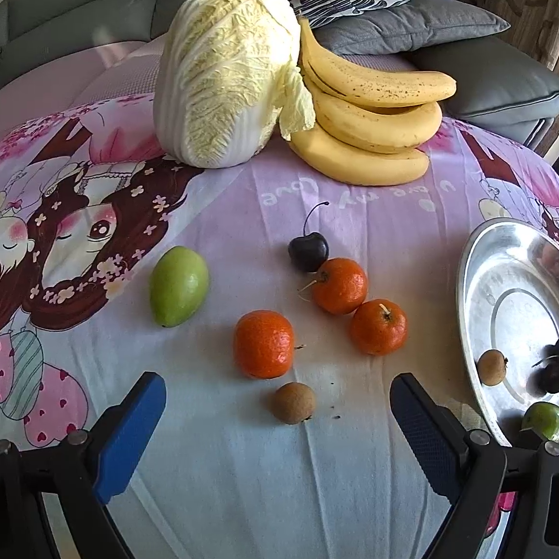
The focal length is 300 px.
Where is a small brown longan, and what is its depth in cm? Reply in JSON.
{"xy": [294, 402], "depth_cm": 15.3}
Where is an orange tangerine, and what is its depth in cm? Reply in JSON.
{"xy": [264, 344], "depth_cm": 15.7}
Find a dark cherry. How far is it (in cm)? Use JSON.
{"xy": [308, 251], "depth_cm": 19.8}
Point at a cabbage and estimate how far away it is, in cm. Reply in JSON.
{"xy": [224, 74], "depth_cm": 15.4}
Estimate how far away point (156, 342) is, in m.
0.183
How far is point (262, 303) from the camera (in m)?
0.199
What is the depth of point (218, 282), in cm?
20.4
